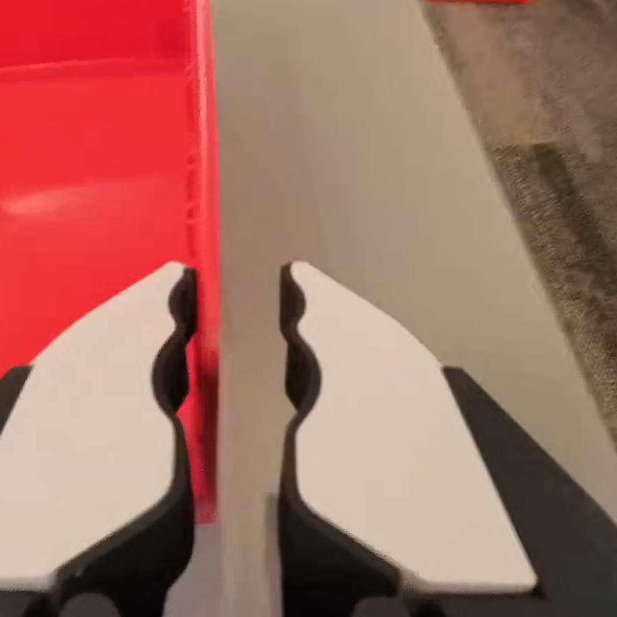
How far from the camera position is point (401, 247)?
0.268 metres

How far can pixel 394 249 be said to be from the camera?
26.7 cm

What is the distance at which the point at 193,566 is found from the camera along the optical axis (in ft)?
0.606

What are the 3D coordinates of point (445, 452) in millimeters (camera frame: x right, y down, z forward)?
(19, 20, 81)

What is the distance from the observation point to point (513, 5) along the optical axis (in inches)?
65.45

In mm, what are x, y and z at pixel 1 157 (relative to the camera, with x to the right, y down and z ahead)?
(-166, -82, 283)

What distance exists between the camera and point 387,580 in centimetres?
6.5

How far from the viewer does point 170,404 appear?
9.7 centimetres

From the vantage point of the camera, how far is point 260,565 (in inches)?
7.35

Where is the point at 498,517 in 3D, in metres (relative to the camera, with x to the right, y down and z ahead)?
(0.023, 0.026, 0.073)

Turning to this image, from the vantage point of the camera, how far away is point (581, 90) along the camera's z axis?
1.458m

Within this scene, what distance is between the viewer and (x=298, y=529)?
0.071 metres
